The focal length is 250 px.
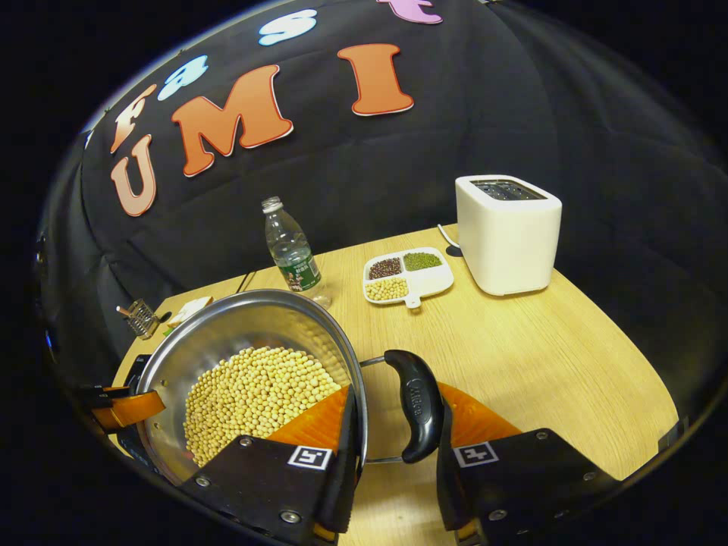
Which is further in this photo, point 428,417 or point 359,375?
point 359,375

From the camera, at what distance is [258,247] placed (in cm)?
71.0

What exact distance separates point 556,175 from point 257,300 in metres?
0.947

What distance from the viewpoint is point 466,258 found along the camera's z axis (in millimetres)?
419

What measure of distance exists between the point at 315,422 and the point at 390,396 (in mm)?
178

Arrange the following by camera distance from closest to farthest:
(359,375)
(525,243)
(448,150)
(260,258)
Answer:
(359,375) → (525,243) → (448,150) → (260,258)

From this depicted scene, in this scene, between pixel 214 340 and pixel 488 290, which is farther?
pixel 488 290

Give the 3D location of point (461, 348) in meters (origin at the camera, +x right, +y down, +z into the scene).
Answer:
(0.125, 0.111, 0.284)

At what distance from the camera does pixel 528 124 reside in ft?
1.611

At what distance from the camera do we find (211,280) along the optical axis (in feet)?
2.491

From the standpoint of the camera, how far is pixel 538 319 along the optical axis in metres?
0.278

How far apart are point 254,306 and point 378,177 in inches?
21.35

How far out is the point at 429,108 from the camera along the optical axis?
50.2cm

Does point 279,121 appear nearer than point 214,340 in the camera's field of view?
No

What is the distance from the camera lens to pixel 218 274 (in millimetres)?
748

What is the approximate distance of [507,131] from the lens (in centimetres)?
52.3

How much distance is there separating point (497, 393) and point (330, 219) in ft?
2.045

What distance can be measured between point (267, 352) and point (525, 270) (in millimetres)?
360

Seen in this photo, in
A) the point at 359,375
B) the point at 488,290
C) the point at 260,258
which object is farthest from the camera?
the point at 260,258

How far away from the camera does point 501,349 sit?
0.857 feet

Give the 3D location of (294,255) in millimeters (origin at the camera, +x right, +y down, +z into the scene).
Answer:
(-107, -31, 364)

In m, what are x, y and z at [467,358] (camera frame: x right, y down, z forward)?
(0.127, 0.122, 0.268)

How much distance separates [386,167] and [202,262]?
696mm
